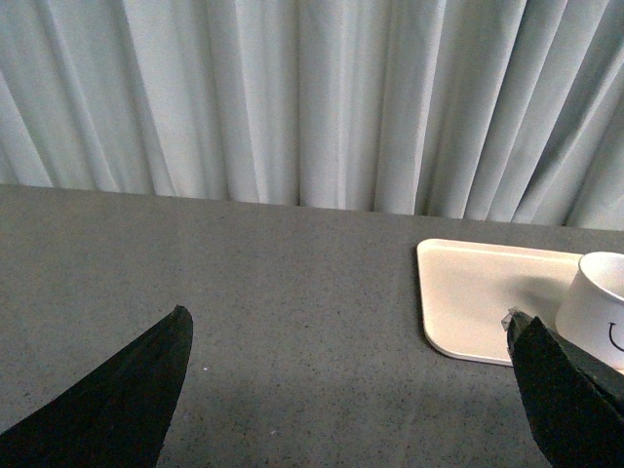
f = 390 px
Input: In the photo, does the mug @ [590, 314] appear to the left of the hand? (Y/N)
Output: N
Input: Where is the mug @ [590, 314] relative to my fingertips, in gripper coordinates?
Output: right: 9.6 in, then down: 6.4 in, then forward: 7.5 in
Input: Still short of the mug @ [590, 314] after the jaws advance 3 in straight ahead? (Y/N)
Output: Y
